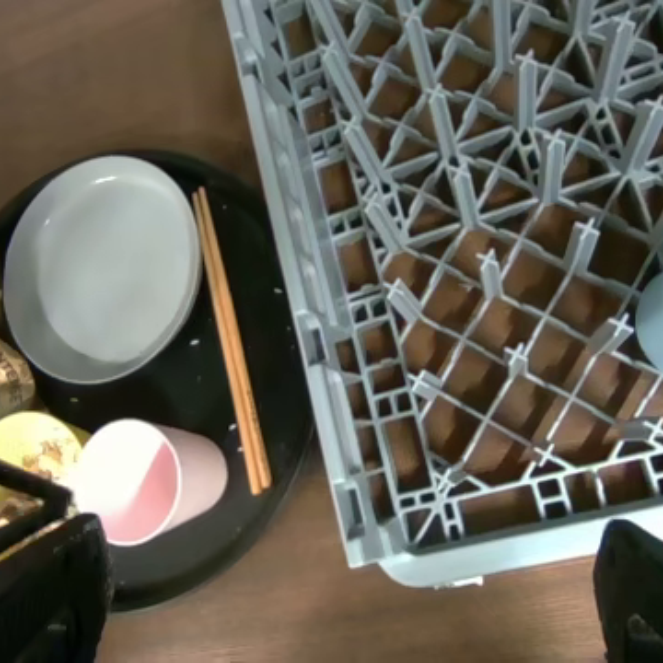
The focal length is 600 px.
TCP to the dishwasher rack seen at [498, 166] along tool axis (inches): 14
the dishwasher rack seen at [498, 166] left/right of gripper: right
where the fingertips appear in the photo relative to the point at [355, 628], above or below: above
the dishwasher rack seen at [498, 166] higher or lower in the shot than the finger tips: higher
